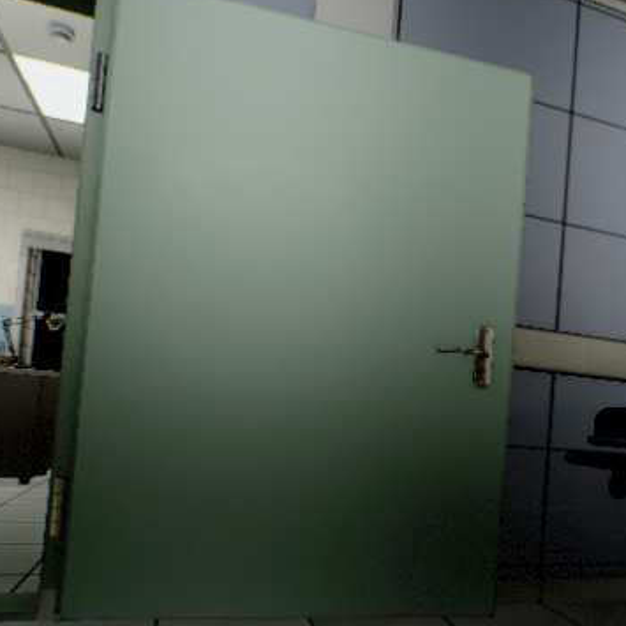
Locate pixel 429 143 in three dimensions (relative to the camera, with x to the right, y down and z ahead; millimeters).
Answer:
(431, -591, 2103)

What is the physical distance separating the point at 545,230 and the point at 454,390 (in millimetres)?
902

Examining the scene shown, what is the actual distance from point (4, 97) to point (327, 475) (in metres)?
5.34

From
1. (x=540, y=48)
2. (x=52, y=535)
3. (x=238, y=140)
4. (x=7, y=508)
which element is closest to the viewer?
(x=52, y=535)

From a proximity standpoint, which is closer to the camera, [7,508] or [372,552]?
[372,552]

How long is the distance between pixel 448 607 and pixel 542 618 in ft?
1.40

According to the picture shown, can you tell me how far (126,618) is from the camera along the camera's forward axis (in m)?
1.72

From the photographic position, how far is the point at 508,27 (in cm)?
248

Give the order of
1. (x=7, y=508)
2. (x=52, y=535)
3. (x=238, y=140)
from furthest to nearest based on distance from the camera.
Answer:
(x=7, y=508), (x=238, y=140), (x=52, y=535)

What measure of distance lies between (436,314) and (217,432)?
2.81 ft

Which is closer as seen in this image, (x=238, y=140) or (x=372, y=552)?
(x=372, y=552)

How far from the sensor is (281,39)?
2.09 meters

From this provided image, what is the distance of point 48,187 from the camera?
22.7ft

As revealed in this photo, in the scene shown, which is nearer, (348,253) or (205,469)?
(205,469)

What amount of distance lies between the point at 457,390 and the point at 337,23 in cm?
142

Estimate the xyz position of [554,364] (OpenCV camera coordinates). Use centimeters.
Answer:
(101, 21, 224)

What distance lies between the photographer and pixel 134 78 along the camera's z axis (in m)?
2.01

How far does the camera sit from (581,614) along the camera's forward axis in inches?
77.9

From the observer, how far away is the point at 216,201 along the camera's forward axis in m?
1.98

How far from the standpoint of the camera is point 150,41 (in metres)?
2.04

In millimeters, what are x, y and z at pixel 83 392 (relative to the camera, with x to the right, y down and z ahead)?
(-694, 259, 1829)

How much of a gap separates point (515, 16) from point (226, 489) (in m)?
2.24

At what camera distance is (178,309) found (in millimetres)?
1904
